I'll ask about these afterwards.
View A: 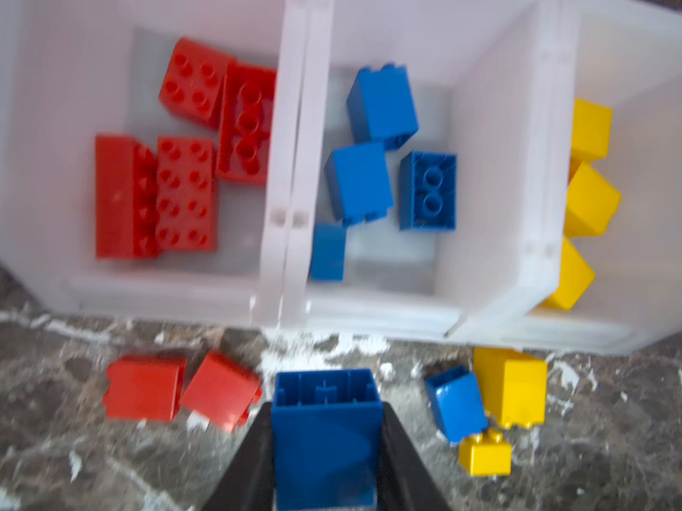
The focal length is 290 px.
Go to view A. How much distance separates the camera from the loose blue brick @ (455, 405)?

~8 in

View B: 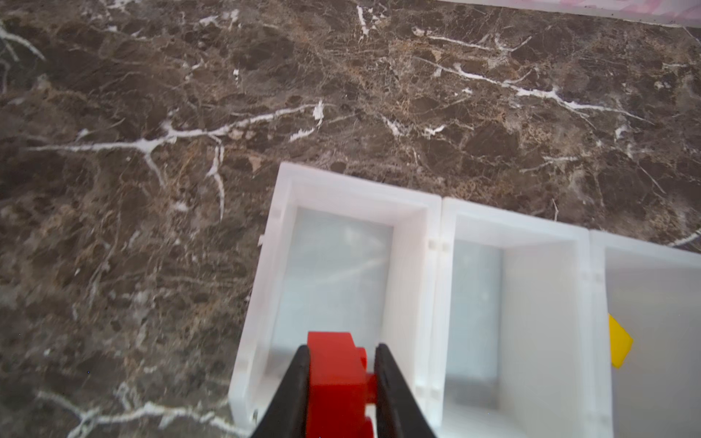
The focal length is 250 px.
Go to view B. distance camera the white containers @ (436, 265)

~7 in

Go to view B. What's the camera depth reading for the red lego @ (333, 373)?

~3 in

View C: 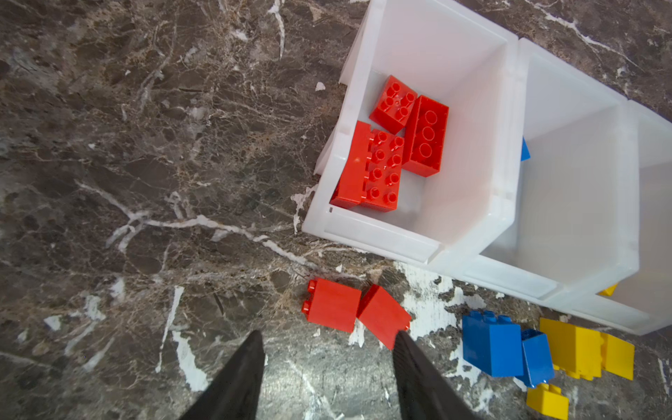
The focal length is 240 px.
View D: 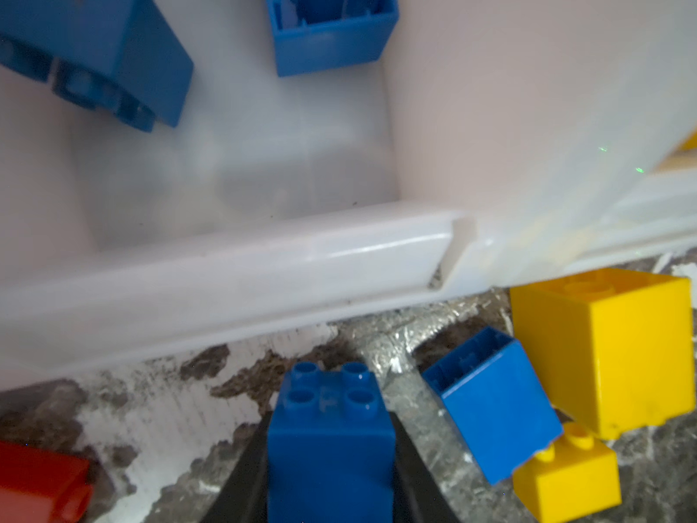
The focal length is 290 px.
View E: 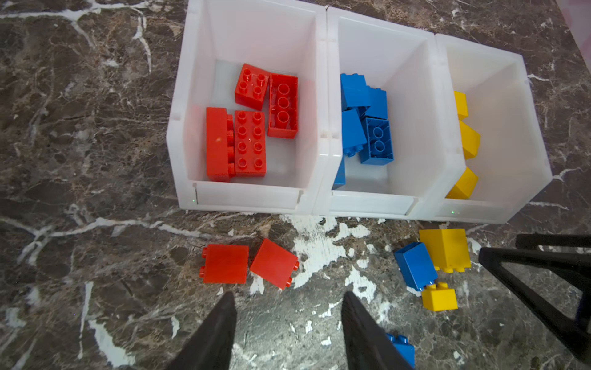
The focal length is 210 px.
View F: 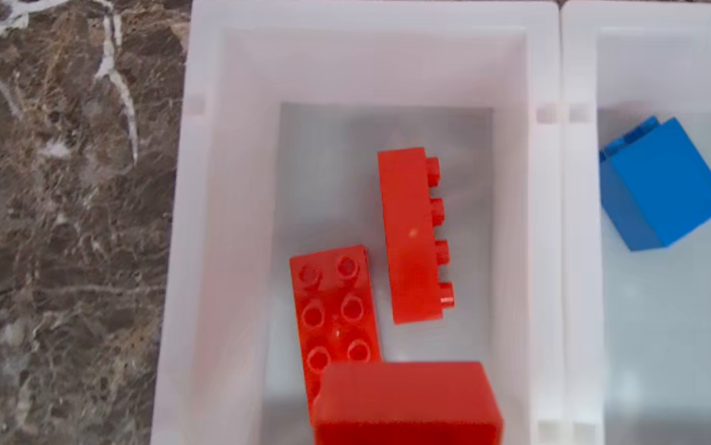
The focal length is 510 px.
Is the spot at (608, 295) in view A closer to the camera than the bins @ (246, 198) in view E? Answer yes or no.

no

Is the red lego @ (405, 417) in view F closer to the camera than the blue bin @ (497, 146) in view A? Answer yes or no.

yes

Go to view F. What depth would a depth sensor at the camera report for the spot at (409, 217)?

~8 in

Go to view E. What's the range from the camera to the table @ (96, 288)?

~7 in

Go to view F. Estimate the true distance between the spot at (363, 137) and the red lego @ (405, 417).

~7 in

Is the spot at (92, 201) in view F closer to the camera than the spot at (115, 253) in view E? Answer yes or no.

no

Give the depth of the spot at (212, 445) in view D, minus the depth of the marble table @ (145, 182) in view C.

-3 in

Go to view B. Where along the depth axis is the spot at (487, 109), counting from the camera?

~12 in

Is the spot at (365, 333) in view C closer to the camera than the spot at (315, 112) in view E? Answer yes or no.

no

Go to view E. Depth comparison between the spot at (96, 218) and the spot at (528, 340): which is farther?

the spot at (528, 340)

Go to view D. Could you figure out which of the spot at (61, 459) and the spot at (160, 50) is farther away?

the spot at (61, 459)

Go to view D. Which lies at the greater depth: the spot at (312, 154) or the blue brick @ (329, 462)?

the spot at (312, 154)

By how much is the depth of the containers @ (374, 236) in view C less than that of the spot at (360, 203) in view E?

1 in

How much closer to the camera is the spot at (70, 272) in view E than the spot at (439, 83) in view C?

2 in

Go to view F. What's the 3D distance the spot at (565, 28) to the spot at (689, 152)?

~3 in

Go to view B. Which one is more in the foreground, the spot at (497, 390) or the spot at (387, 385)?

the spot at (387, 385)

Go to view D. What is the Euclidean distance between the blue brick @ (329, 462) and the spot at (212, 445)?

~2 in

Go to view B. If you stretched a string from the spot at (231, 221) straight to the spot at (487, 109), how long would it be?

~12 in

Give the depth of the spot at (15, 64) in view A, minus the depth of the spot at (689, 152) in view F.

-3 in

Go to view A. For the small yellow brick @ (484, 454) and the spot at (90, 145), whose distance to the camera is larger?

the small yellow brick @ (484, 454)

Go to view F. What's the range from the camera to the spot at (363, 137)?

~9 in

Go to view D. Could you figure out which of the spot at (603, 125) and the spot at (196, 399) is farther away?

the spot at (196, 399)

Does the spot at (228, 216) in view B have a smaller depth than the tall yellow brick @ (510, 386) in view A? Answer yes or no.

no

